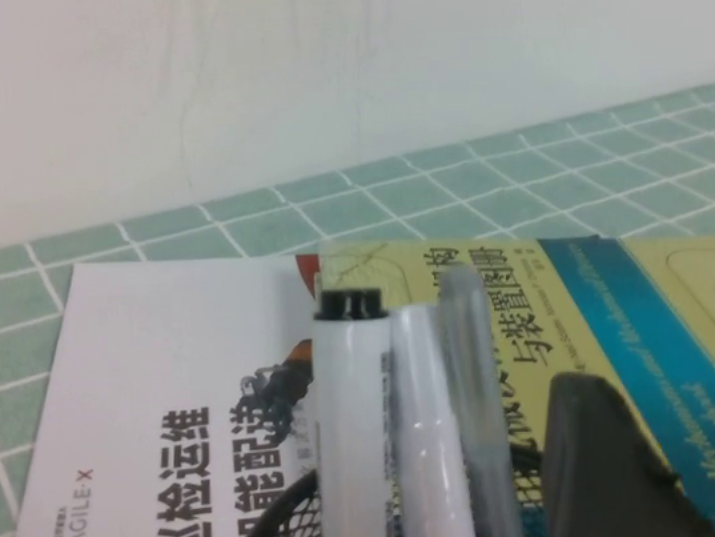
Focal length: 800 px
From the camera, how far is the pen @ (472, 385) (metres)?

0.169 m.

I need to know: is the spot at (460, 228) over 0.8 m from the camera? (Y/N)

N.

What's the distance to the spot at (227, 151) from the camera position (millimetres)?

Its depth is about 474 mm.

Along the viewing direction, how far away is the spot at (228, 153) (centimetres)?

Close to 47.5 cm.

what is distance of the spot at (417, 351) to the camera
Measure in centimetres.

Close to 16.9 cm.

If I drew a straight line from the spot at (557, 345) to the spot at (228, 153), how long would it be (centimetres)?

It comes to 23.5 cm.

